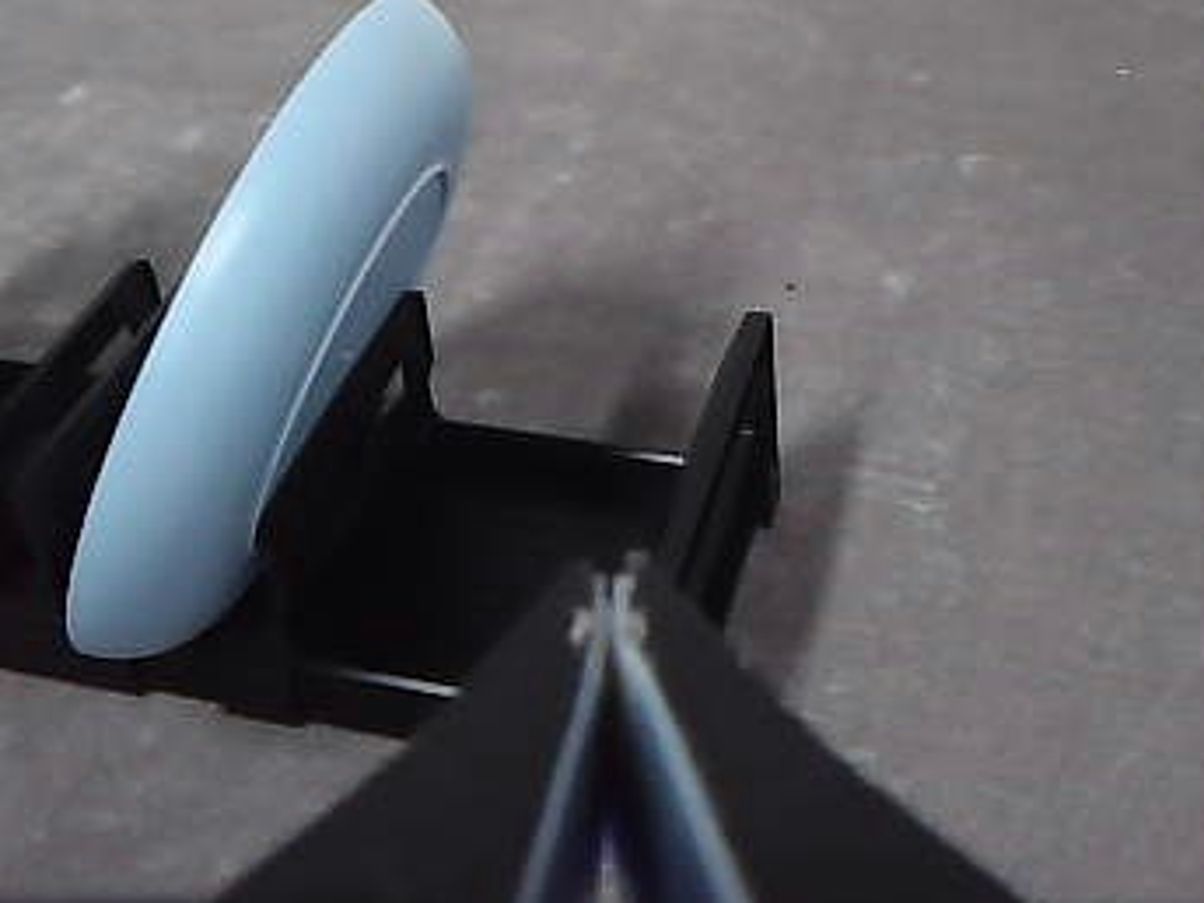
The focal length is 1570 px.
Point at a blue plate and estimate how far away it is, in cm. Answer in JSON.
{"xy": [323, 232], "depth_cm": 35.4}
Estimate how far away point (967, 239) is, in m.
0.60
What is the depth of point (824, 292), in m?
0.58
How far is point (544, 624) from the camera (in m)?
0.12
